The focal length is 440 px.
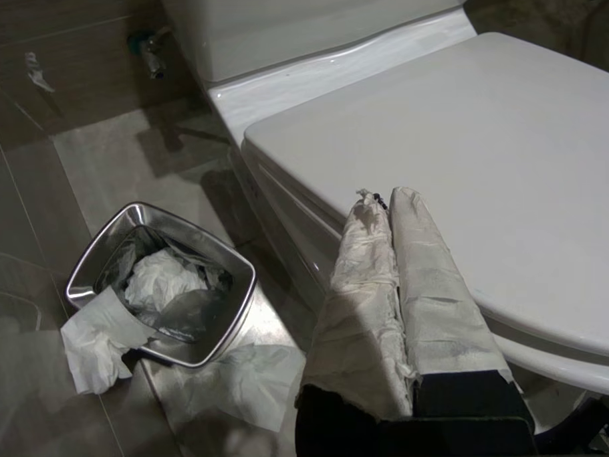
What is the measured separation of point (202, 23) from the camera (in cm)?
43.6

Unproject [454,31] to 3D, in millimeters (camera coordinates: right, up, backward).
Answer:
(221, 289, -617)

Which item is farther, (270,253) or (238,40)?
(270,253)

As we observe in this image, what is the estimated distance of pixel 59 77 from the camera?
810mm

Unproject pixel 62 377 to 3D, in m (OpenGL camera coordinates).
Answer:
(-0.276, -0.171, -0.523)

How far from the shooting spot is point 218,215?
957 millimetres

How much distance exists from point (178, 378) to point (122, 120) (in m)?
0.57

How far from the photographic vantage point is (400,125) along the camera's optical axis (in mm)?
442

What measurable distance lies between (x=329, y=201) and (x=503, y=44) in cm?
37.4

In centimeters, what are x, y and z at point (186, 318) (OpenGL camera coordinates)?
(-17.0, -13.1, -65.0)

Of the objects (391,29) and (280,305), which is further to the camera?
(280,305)

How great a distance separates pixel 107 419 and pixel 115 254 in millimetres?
221

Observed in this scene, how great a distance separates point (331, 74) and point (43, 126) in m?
0.66

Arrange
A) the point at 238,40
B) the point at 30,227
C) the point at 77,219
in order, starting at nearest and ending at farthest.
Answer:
the point at 238,40 < the point at 30,227 < the point at 77,219

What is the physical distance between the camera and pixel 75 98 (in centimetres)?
87.3

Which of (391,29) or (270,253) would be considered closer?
(391,29)

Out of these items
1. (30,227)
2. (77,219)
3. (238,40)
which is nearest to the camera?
(238,40)

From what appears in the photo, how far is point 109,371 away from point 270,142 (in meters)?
0.36

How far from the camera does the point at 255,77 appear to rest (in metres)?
0.56

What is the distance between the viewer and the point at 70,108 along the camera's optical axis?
0.90 meters

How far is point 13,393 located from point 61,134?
0.69m

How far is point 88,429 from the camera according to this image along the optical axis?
527 millimetres

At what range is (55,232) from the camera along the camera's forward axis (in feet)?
2.40
